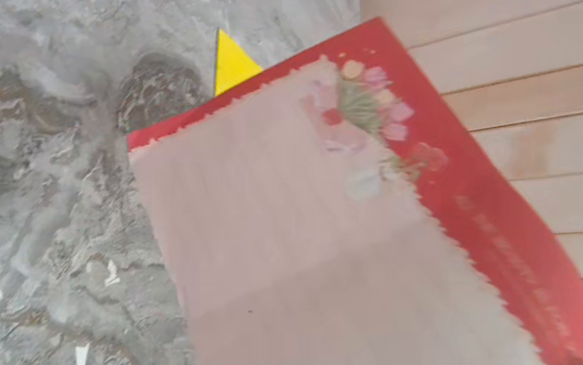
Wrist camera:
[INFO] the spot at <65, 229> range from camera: 23.8 centimeters
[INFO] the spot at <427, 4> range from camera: 84.6 centimeters
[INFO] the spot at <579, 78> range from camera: 77.6 centimeters
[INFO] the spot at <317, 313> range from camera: 17.6 centimeters
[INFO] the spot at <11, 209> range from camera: 20.8 centimeters
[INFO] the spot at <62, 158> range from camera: 24.1 centimeters
